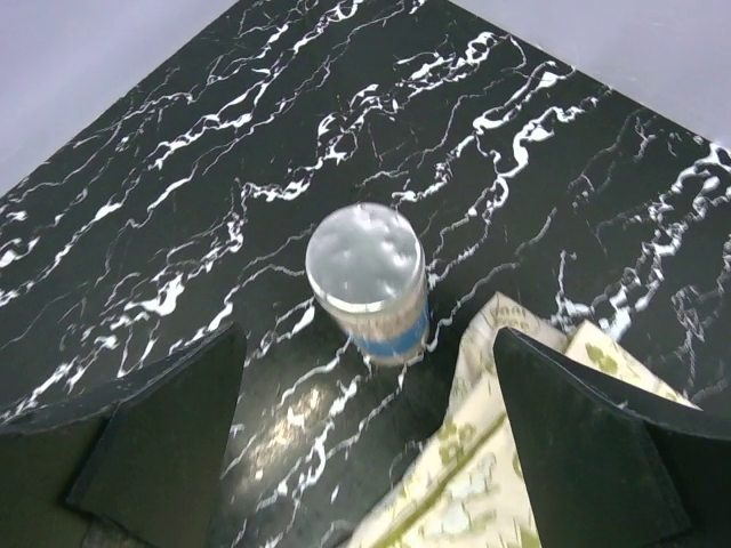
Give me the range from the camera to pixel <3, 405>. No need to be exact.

around 15 inches

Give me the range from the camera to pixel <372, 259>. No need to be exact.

around 8 inches

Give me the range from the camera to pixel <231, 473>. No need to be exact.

around 13 inches

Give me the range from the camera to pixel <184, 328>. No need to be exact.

around 15 inches

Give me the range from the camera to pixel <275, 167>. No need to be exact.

around 17 inches

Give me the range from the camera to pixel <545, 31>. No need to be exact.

around 16 inches

